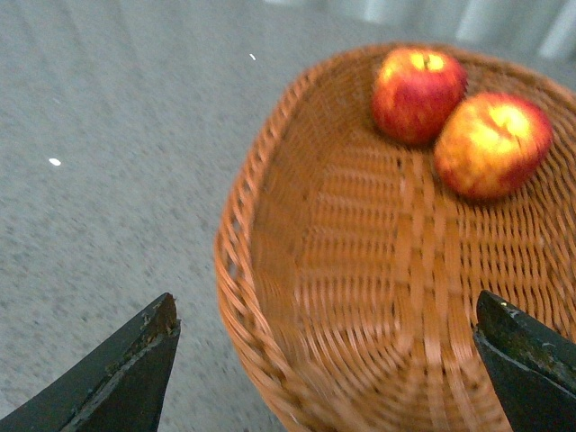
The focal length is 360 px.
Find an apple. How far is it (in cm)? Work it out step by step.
Pixel: (420, 83)
Opposite edges: (396, 138), (435, 51)
Size in pixels = √((435 - 396)² + (138 - 51)²) = 95 px
Physical size ≈ 7.2 cm
Depth = focal length × physical size / size in pixels = 360 × 7.2 / 95 = 27.3 cm
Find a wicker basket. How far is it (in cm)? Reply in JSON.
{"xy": [355, 265], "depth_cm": 22.7}
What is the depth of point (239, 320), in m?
0.15
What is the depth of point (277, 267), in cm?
20.6
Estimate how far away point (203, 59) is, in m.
0.43
